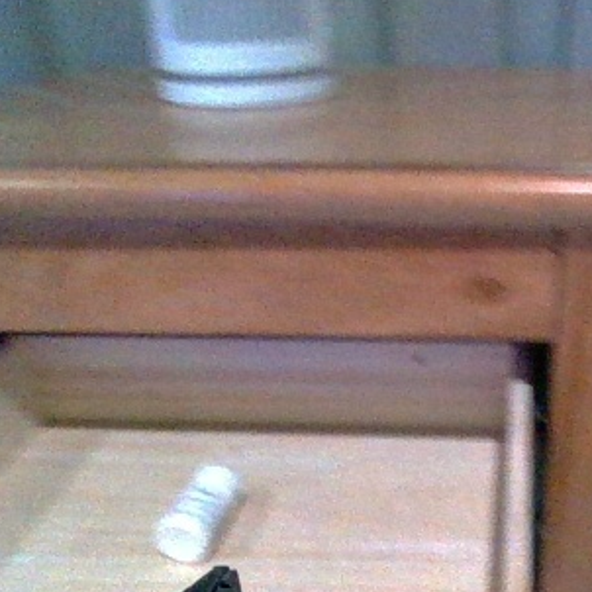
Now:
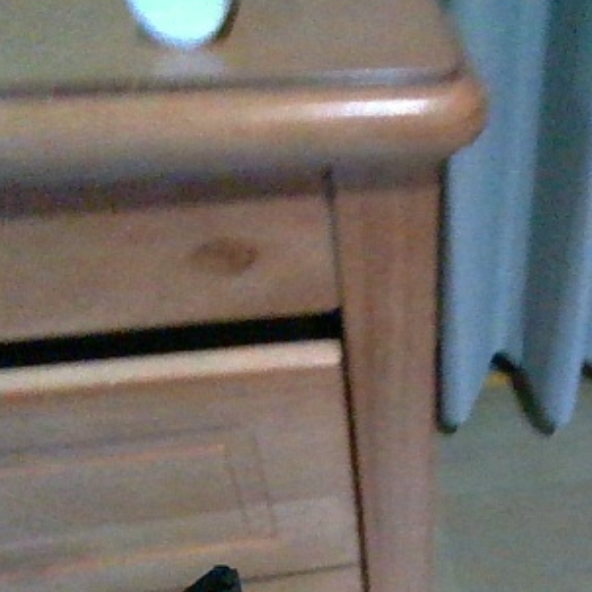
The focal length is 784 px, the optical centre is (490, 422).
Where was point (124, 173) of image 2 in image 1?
[437, 221]
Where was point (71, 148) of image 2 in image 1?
[411, 201]
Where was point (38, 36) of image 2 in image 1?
[398, 149]
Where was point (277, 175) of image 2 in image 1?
[529, 234]
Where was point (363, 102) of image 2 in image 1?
out of view
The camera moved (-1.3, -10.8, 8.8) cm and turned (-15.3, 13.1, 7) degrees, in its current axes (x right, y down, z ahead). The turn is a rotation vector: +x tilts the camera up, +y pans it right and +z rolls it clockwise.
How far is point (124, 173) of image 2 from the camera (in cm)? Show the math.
Match in image 1: (437, 221)
Lens distortion: small
Without the rotation = (437, 221) rotated by (15.3, -13.1, -7) degrees = (189, -21)
Shift in y = -21 - 173 = -194 px
Pixels from centre = -21 - 422 = -443 px
Depth = (focal length × move down - pixels from centre × move ahead) / shift = (784 × (-10.8) - (-443) × 8.8) / (-194) = (-8467.2 - (-3898.4)) / (-194) = -4568.8 / (-194) = 23.6 cm
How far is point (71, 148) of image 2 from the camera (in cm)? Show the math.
Match in image 1: (411, 201)
Lens distortion: small
Without the rotation = (411, 201) rotated by (15.3, -13.1, -7) degrees = (152, -46)
Shift in y = -46 - 148 = -194 px
Pixels from centre = -46 - 422 = -468 px
Depth = (focal length × move down - pixels from centre × move ahead) / shift = (784 × (-10.8) - (-468) × 8.8) / (-194) = (-8467.2 - (-4118.4)) / (-194) = -4348.8 / (-194) = 22.4 cm
